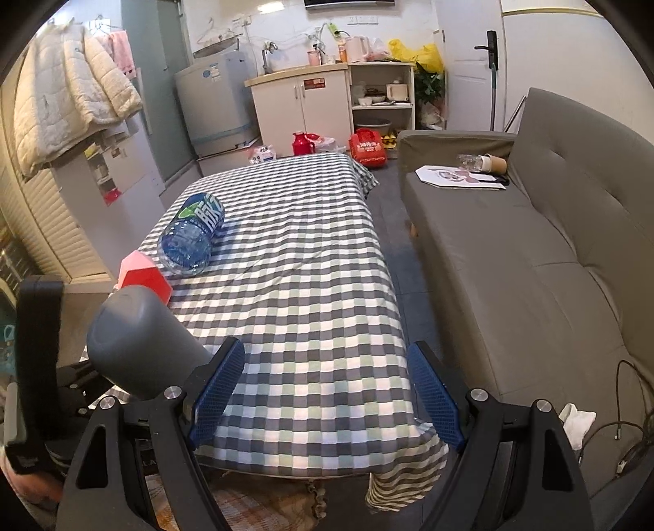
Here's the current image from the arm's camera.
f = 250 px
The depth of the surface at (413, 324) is 77.0 cm.
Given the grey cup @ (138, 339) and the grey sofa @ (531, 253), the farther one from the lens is the grey sofa.
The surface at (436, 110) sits 166.2 cm from the camera.
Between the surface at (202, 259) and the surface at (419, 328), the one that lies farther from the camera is the surface at (419, 328).
